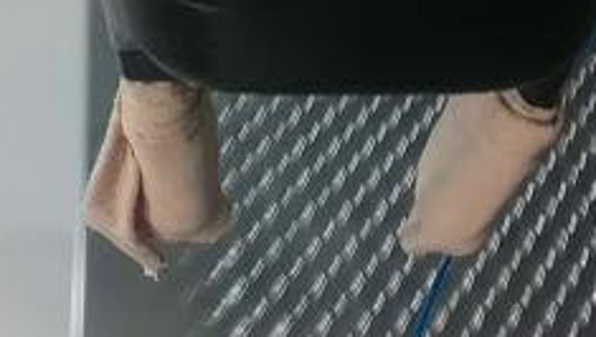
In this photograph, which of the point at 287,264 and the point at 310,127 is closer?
the point at 287,264

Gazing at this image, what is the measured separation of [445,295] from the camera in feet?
1.298

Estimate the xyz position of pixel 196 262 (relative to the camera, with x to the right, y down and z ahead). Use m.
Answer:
(-0.050, 0.046, 0.378)

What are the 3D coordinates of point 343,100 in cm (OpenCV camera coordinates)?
(2.6, -4.0, 44.7)

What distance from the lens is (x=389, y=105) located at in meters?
0.450

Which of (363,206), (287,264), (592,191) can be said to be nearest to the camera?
(287,264)

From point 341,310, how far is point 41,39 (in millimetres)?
234

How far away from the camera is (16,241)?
1.221ft

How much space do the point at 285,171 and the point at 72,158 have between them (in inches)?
4.45

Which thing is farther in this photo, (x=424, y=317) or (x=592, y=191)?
(x=592, y=191)

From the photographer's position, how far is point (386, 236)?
406mm

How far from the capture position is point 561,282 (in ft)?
1.354

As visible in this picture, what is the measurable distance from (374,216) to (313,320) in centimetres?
6.9

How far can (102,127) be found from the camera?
40.7cm

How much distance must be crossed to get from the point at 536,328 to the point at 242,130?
185mm

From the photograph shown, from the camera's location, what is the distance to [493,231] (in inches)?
16.57

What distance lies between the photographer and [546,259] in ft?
1.373

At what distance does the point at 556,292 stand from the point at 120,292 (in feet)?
0.736

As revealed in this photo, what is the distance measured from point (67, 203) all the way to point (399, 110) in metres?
0.194

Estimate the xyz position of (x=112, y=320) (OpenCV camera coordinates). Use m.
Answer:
(-0.086, 0.071, 0.356)

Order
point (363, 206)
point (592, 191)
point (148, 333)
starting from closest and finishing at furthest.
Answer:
point (148, 333) < point (363, 206) < point (592, 191)

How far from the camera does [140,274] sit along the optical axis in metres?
0.369
